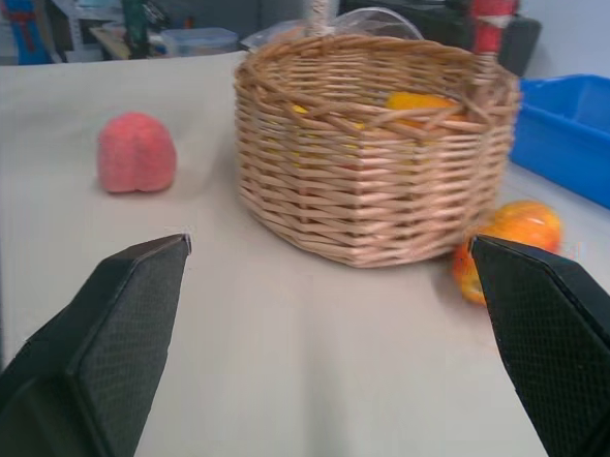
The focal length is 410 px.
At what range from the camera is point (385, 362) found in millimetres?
207

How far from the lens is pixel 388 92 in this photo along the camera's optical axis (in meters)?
0.384

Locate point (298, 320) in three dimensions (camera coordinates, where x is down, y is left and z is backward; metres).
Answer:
(0.051, 0.004, -0.227)

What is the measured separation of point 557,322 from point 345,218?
182 millimetres

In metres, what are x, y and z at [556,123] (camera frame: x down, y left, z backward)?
(-0.099, -0.236, -0.375)

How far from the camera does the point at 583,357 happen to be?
6.3 centimetres

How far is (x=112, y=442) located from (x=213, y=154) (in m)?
0.354

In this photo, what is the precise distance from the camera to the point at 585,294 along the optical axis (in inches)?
2.66

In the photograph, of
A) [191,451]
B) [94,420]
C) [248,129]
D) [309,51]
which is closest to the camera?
[94,420]

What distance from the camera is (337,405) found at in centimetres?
18.6

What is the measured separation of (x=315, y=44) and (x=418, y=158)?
187 mm

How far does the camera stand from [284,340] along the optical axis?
21.5cm

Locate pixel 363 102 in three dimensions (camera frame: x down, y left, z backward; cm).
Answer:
(-12.2, -5.7, -39.3)

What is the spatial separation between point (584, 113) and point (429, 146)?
1.623ft

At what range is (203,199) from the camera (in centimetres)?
32.9

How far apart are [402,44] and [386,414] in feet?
0.995

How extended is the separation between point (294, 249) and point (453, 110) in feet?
0.435

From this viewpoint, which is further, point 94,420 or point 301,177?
point 301,177

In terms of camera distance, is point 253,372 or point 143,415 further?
point 253,372

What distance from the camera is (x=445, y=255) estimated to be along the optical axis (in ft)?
0.926

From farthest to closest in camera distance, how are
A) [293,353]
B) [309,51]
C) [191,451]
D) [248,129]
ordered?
[309,51] → [248,129] → [293,353] → [191,451]

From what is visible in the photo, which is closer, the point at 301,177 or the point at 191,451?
the point at 191,451

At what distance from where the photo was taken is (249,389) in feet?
0.626
